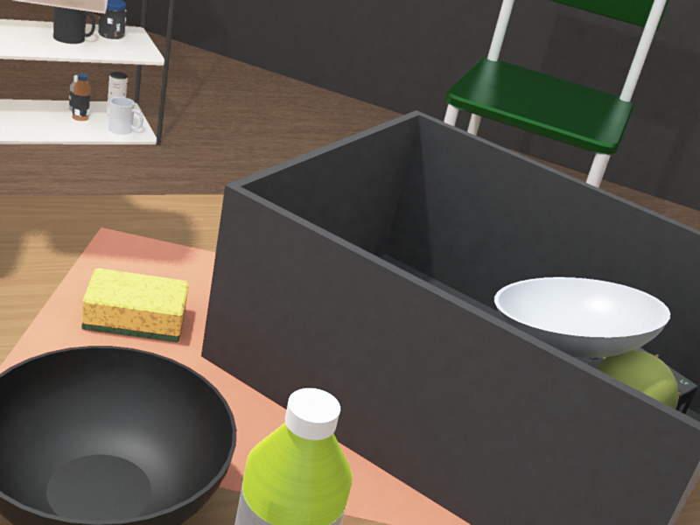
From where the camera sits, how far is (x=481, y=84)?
2453 mm

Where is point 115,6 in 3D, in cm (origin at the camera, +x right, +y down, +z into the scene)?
(-68.0, -74.0, 274.5)

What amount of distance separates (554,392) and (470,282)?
0.367 meters

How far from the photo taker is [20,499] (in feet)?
2.117

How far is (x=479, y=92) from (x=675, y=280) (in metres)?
1.586

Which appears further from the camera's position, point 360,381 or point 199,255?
point 199,255

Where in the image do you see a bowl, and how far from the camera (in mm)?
(583,315), 778 mm

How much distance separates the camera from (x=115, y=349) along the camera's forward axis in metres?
0.718

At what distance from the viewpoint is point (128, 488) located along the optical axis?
0.681m

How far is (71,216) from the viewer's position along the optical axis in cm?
99.9

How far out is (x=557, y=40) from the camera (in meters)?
3.155

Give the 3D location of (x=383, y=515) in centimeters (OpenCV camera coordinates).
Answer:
(2.5, 19.0, 71.2)

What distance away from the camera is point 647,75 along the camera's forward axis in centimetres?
309.9

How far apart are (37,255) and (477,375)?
47.6 cm

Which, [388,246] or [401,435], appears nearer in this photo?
[401,435]

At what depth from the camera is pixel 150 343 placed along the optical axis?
838 mm

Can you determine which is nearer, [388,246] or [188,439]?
[188,439]

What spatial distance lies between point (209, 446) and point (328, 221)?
0.289m
